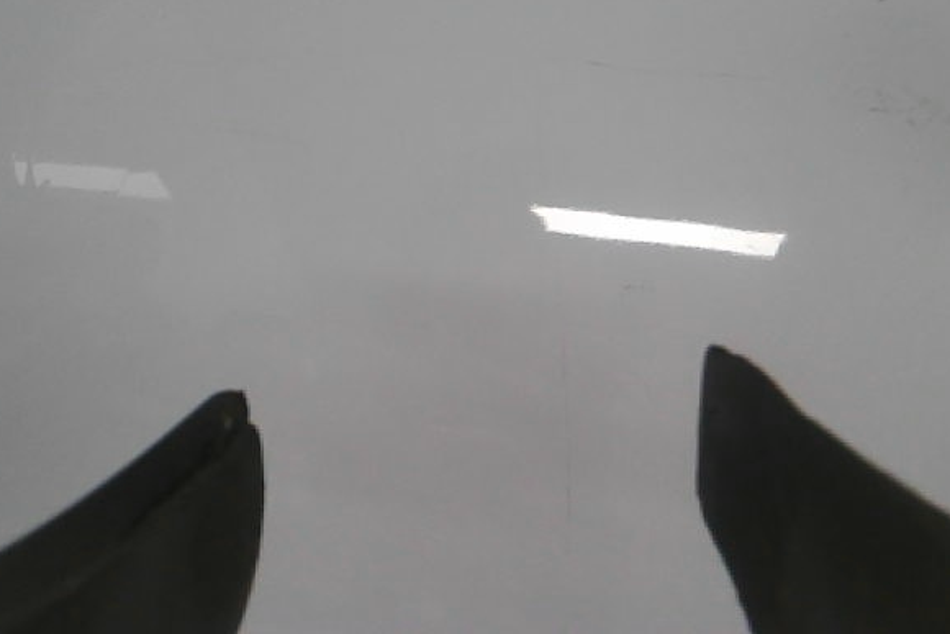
**Question:** offset fingertips→the board seen at (441, 46), gripper frame, all three axes
**Answer:** left: 1.8 centimeters; up: 1.5 centimeters; forward: 28.8 centimeters

